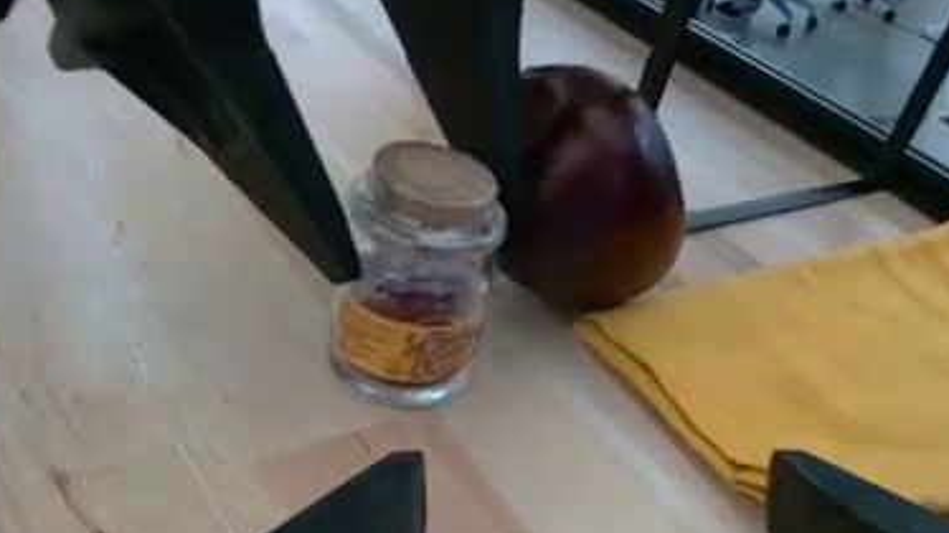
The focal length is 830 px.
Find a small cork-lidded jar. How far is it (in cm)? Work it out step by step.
Location: (422, 209)
Opposite edges: (400, 405), (435, 146)
Span in the image = sqrt((435 - 400)^2 + (405 - 146)^2) = 261 px
True span: about 6.7 cm
Depth = focal length * true span / span in the image = 830 * 6.7 / 261 = 21.3 cm
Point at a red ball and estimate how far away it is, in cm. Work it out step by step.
Location: (597, 211)
Opposite edges: (585, 310), (612, 78)
Span in the image = sqrt((612 - 585)^2 + (310 - 78)^2) = 234 px
True span: about 6.9 cm
Depth = focal length * true span / span in the image = 830 * 6.9 / 234 = 24.5 cm
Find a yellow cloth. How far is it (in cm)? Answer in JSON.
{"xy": [907, 356], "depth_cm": 28.8}
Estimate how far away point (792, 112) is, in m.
0.456
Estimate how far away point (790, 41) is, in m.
3.629
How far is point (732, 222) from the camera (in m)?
0.353
